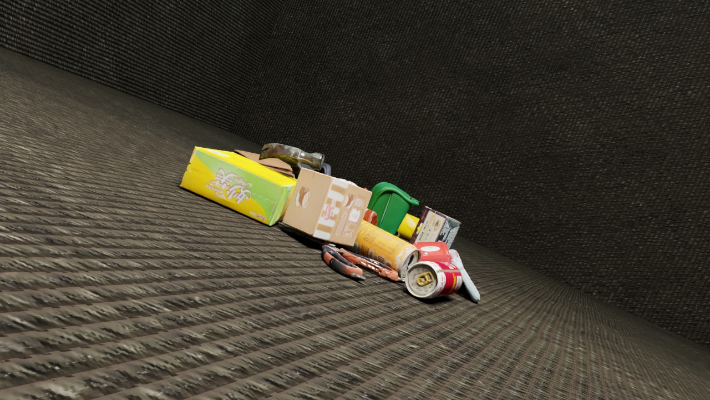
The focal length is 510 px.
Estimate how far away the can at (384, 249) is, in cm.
83.5
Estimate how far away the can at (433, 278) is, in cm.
76.7
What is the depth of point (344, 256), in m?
0.749
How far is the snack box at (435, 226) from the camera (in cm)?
120.0
